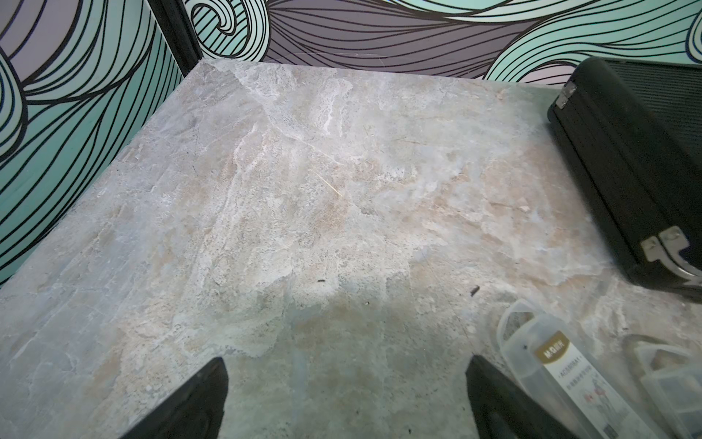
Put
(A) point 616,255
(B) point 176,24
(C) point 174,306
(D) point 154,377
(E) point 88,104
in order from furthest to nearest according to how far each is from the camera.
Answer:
(B) point 176,24 → (E) point 88,104 → (A) point 616,255 → (C) point 174,306 → (D) point 154,377

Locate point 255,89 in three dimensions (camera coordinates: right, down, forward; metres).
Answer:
(-0.125, -0.171, 0.336)

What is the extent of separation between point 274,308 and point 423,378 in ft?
0.352

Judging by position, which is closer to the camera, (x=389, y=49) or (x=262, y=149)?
(x=262, y=149)

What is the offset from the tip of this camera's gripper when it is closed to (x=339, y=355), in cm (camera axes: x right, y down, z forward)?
(-0.4, 2.9, 6.4)

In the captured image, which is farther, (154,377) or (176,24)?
(176,24)

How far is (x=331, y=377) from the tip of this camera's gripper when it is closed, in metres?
0.069

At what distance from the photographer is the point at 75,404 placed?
0.143m

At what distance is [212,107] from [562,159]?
41.2 centimetres

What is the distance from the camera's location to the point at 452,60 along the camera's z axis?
368 millimetres

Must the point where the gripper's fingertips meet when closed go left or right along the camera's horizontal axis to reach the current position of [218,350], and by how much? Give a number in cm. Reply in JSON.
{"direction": "left", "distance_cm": 8.4}

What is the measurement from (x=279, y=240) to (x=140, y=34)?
339mm

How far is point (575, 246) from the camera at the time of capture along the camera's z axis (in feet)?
0.669

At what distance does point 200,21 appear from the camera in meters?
0.366

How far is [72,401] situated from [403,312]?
208 mm

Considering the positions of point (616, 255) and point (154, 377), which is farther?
point (616, 255)

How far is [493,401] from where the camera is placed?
0.076 m

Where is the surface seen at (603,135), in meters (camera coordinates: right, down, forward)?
(0.226, -0.073, 0.216)

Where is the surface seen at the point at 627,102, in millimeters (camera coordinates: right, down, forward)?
(242, -98, 212)

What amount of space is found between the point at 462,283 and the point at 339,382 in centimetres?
11.0

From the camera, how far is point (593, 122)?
0.227 meters

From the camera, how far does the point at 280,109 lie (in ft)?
1.022

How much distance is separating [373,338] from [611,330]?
16.4cm

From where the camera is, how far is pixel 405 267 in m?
0.193

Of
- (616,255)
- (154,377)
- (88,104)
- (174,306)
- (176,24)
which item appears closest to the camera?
(154,377)

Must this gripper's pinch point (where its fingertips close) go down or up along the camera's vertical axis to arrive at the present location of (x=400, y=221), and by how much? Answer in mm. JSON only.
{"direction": "up", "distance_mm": 52}

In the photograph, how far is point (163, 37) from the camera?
0.350m
